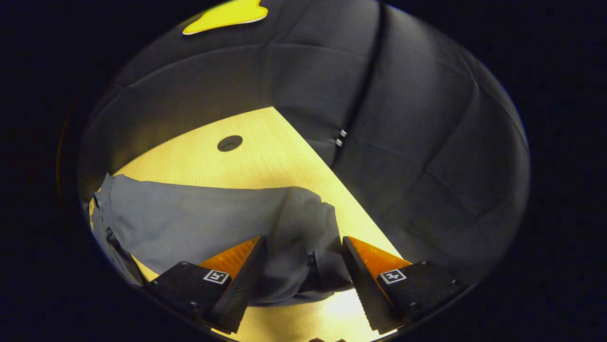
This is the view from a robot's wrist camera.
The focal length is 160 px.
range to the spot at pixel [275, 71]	28cm
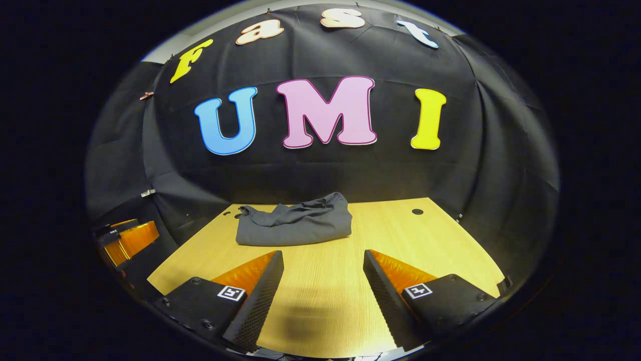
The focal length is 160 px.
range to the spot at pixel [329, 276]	37cm
